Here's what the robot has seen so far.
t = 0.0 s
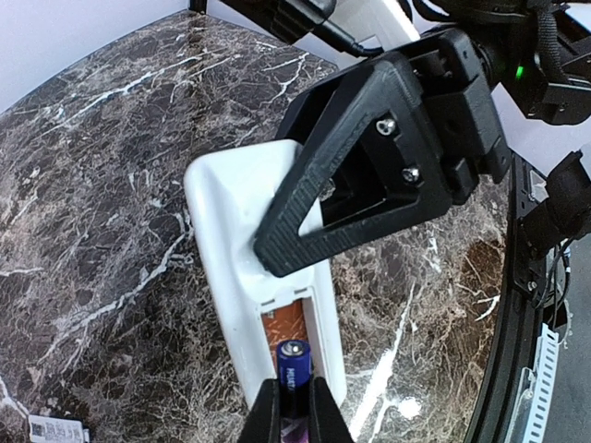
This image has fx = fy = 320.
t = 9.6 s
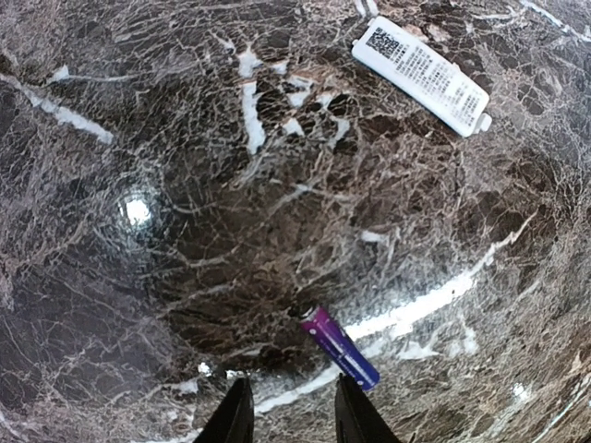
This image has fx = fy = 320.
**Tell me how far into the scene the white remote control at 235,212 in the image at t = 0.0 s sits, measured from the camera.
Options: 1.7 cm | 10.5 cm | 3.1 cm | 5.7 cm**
10.5 cm

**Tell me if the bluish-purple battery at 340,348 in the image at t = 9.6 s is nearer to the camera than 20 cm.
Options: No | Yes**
Yes

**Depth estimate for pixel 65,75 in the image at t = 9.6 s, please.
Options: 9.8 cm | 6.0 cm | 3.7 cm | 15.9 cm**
9.8 cm

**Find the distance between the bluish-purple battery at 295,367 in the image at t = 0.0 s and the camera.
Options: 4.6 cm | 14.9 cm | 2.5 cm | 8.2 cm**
8.2 cm

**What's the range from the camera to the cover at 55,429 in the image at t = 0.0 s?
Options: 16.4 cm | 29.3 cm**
16.4 cm

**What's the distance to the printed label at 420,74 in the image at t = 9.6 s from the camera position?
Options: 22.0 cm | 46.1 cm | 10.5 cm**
10.5 cm

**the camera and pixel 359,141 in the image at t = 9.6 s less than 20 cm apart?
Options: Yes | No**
Yes

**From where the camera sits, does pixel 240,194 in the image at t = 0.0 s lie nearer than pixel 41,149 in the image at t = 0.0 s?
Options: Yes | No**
Yes

